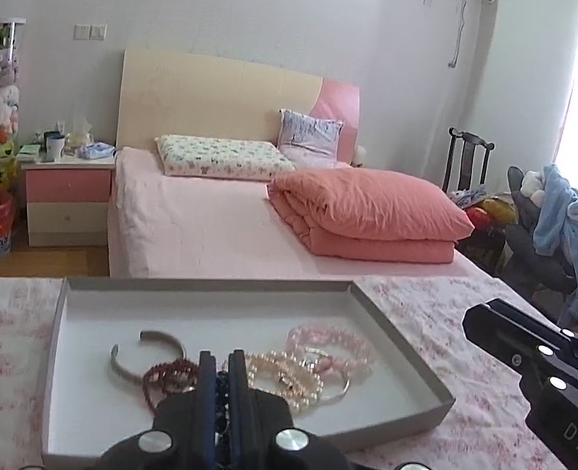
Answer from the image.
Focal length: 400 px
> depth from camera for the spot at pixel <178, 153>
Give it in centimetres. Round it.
Close to 179 cm.
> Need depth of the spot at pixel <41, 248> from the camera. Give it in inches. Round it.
That's 68 in.
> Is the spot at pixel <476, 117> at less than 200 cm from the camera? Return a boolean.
false
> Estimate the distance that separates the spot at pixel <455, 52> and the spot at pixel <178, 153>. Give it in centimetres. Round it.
About 240 cm, straight-line.
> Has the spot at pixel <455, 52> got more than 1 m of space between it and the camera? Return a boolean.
true
